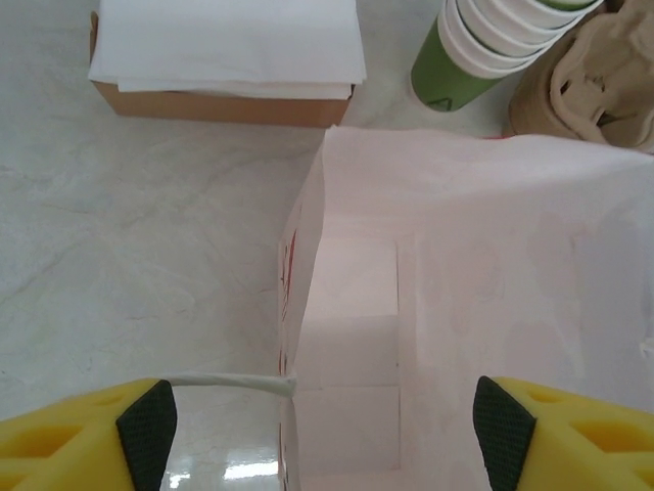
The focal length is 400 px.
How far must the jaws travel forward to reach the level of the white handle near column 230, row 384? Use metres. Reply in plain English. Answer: 0.192 m along the approach axis.
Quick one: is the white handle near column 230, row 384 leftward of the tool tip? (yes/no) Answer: yes
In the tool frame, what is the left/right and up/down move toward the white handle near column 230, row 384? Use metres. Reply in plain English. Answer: It's 0.079 m to the left and 0.187 m down.
